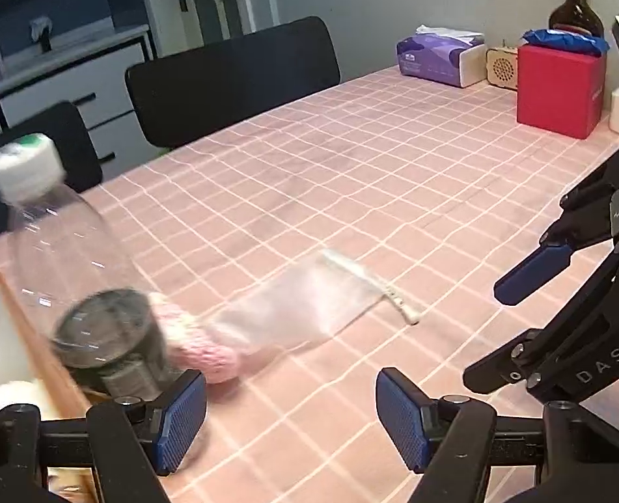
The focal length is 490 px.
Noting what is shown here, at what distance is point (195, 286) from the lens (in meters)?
0.455

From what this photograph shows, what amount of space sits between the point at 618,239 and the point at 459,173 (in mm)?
411

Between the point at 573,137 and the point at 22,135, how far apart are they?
0.825 m

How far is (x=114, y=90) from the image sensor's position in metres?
1.912

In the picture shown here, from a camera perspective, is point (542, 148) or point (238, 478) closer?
point (238, 478)

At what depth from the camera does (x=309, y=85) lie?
0.899m

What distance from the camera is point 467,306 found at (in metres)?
0.387

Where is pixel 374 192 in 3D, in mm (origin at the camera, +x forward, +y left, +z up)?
(553, -74, 67)

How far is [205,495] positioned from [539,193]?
0.461 m

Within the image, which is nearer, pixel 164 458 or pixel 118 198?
pixel 164 458

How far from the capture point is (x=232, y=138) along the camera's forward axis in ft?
2.479

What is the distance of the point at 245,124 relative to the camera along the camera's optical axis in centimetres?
79.5

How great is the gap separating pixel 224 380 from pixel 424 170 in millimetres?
378

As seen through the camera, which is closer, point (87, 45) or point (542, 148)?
point (542, 148)

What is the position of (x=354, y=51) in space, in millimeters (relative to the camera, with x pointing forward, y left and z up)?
(1135, -113, 496)

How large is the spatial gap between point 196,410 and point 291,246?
1.198ft

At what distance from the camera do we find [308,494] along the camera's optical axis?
0.272m

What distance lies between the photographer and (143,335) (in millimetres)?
238

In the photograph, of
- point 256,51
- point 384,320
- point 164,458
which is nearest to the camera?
point 164,458

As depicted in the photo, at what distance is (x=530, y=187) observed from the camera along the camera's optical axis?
1.721ft

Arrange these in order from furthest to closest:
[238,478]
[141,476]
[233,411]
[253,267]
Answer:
1. [253,267]
2. [233,411]
3. [238,478]
4. [141,476]

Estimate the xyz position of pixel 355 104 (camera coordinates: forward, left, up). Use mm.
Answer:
(797, -78, 248)

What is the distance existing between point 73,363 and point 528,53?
0.669 metres
